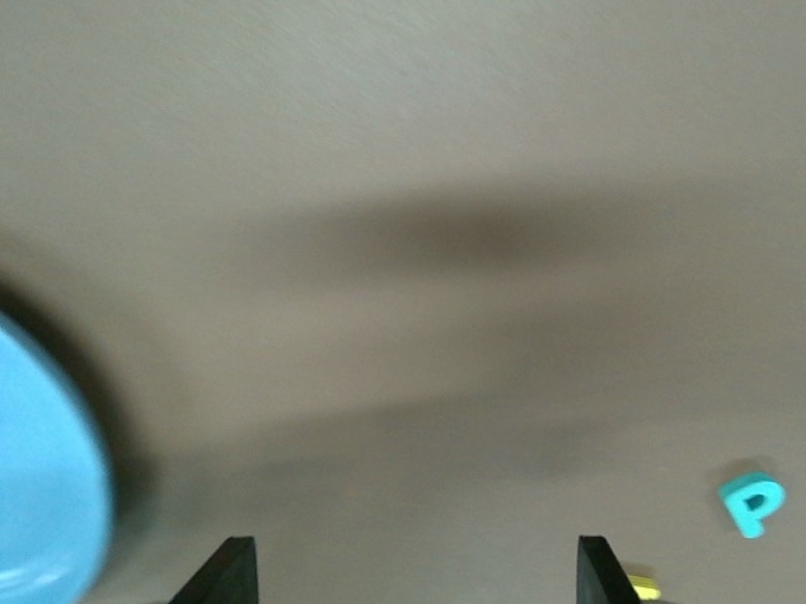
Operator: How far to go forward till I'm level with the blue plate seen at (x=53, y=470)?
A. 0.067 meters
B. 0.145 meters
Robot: A
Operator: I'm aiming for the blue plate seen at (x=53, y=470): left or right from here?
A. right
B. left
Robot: B
